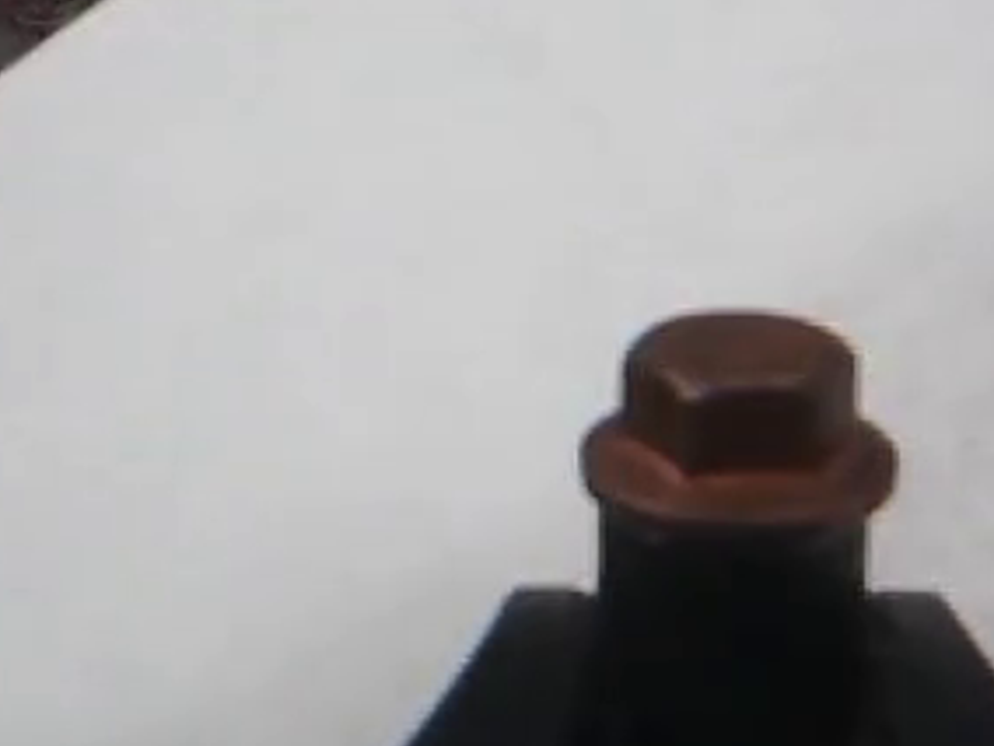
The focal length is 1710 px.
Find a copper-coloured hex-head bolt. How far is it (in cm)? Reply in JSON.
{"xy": [736, 429], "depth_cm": 10.4}
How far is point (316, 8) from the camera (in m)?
0.612
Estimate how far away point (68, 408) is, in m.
0.528
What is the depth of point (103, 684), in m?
0.452
